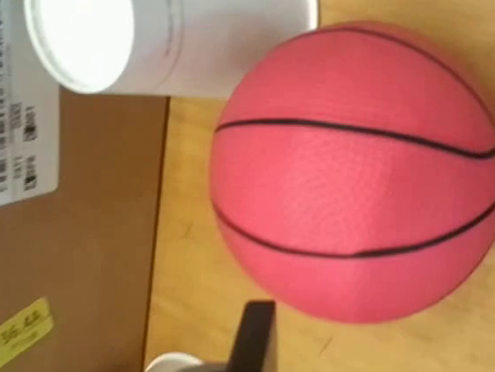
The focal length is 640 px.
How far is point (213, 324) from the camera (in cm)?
41.0
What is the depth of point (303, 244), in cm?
22.2
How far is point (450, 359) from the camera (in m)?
0.331
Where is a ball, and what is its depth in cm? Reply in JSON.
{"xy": [358, 167], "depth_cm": 21.0}
